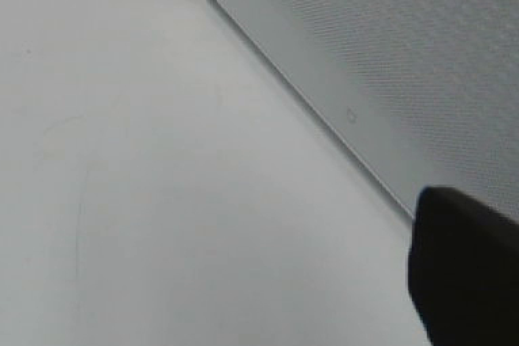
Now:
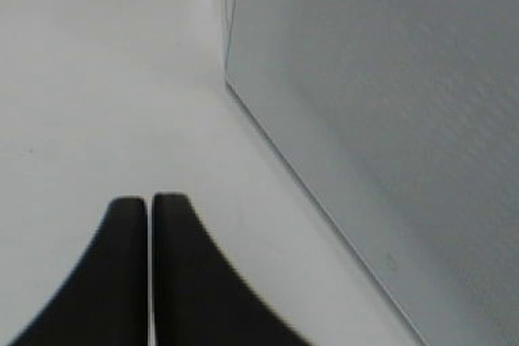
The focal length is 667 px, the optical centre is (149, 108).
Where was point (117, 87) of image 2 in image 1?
[106, 1]
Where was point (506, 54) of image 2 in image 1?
out of view
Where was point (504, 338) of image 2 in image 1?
[442, 153]
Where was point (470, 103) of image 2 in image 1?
out of view
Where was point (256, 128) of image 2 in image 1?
[233, 32]
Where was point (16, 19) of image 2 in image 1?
out of view
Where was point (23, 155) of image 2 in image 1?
[21, 55]
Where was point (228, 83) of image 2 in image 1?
out of view
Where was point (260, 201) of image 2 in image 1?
[236, 87]
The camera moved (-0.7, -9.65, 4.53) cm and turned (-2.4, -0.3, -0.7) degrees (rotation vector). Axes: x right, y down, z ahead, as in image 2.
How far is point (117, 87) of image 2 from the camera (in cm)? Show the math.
In image 1: (106, 1)
Lens distortion: small
With the camera's turn undone = (106, 1) rotated by (2.4, 0.3, 0.7) degrees = (111, -28)
Parallax in y = -28 - 87 = -115 px
Pixels from centre = -28 - 108 = -136 px
Depth = (focal length * move down - pixels from centre * move ahead) / parallax = (667 * (-9.65) - (-136) * 4.53) / (-115) = (-6436.55 - (-616.08)) / (-115) = -5820.47 / (-115) = 50.6 cm
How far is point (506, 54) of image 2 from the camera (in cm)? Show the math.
In image 1: out of view, so can't triangulate
Estimated depth ~ 25.9 cm
